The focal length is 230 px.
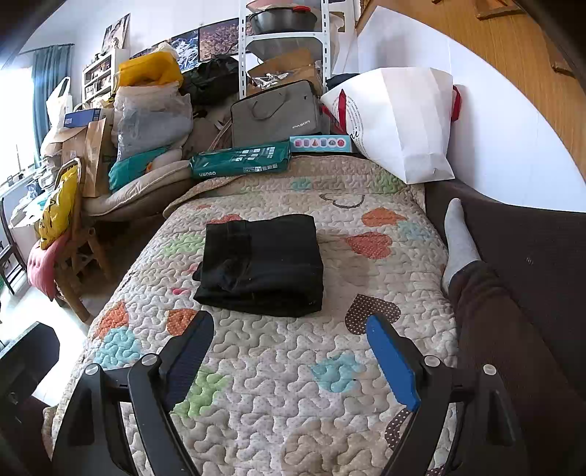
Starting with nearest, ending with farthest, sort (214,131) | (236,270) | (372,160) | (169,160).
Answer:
1. (236,270)
2. (372,160)
3. (169,160)
4. (214,131)

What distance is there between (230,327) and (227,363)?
0.057 metres

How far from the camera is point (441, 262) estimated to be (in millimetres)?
370

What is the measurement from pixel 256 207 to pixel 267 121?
466mm

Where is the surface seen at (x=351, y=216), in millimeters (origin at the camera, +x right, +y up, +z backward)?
(137, 80, -489)

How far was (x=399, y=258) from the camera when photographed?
372 millimetres

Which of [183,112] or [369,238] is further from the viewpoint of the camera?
[183,112]

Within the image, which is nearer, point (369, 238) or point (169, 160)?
point (369, 238)

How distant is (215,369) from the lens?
9.11 inches

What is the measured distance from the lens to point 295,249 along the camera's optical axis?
0.347 m

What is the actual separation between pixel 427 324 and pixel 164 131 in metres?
1.031

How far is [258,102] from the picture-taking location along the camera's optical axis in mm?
790

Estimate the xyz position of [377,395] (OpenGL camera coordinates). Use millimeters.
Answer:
(93, -154, -191)

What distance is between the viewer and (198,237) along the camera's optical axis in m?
0.466

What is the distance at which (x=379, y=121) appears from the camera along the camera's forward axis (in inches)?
19.58

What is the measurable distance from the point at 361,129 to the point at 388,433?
694 mm

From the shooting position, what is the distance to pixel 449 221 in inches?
14.12

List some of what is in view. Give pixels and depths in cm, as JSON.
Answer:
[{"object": "white paper bag", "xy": [399, 121], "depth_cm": 44.9}, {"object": "heart-patterned quilt", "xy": [278, 366], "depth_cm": 23.8}, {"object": "grey laptop bag", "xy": [275, 113], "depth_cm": 76.8}, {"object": "grey sock", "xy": [457, 241], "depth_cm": 33.0}, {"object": "green package", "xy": [240, 163], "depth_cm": 63.1}]
